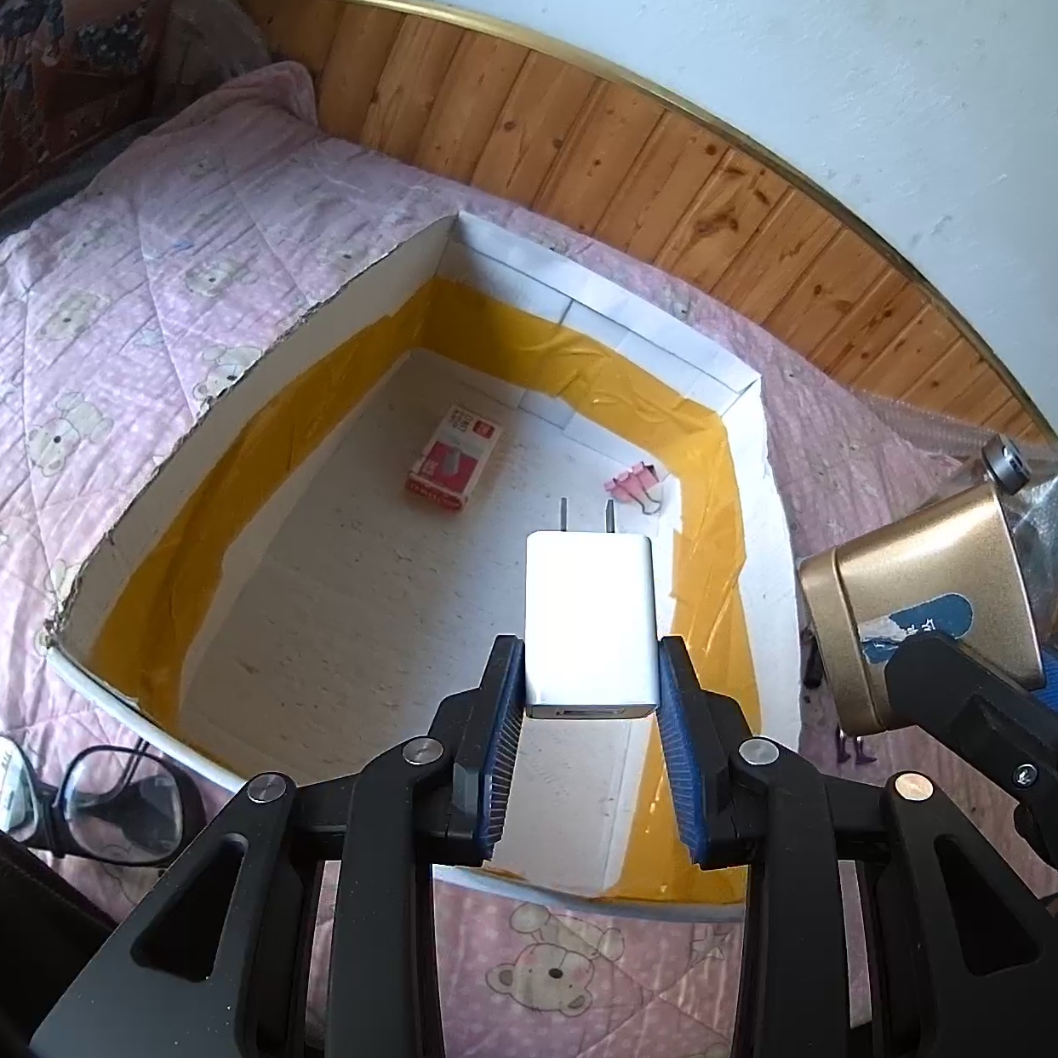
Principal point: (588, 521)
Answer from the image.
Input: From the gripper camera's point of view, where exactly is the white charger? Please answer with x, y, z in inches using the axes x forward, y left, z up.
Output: 4.7, 0.0, -0.6
